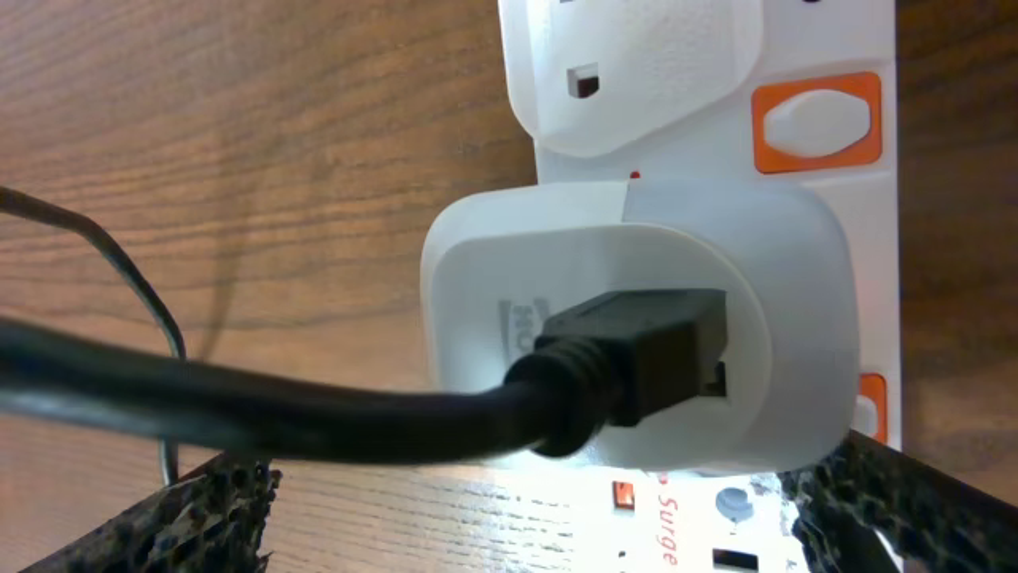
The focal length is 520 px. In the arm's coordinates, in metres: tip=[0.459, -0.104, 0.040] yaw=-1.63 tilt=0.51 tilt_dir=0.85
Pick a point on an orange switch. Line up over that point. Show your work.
Orange switch: pixel (815, 123)
Where the gripper would land: (580, 391)
Gap right in the picture ≈ 0.048 m
Gap up in the picture ≈ 0.064 m
Picture right, in the arm's axes = (cos(yaw), sin(yaw)) = (cos(-1.63), sin(-1.63)) = (-0.059, -0.998)
Picture up, in the arm's axes = (-sin(yaw), cos(yaw)) = (0.998, -0.059)
Move = gap right × picture right + gap up × picture up = 0.048 × (-0.059, -0.998) + 0.064 × (0.998, -0.059) = (0.061, -0.052) m
New position = tip + move = (0.459, -0.104) + (0.061, -0.052) = (0.520, -0.156) m
Length of the move = √(0.061² + (-0.052)²) = 0.080 m
Lined up already (within 0.02 m)? 0.080 ≥ 0.02, so no
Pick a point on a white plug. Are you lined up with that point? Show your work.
White plug: pixel (796, 303)
Where the gripper would land: (580, 391)
Gap right in the picture ≈ 0.044 m
Gap up in the picture ≈ 0.036 m
Picture right, in the arm's axes = (cos(yaw), sin(yaw)) = (cos(-1.63), sin(-1.63)) = (-0.059, -0.998)
Picture up, in the arm's axes = (-sin(yaw), cos(yaw)) = (0.998, -0.059)
Move = gap right × picture right + gap up × picture up = 0.044 × (-0.059, -0.998) + 0.036 × (0.998, -0.059) = (0.033, -0.046) m
New position = tip + move = (0.459, -0.104) + (0.033, -0.046) = (0.492, -0.150) m
Length of the move = √(0.033² + (-0.046)²) = 0.057 m
Lined up (within 0.02 m)? 0.057 ≥ 0.02, so no
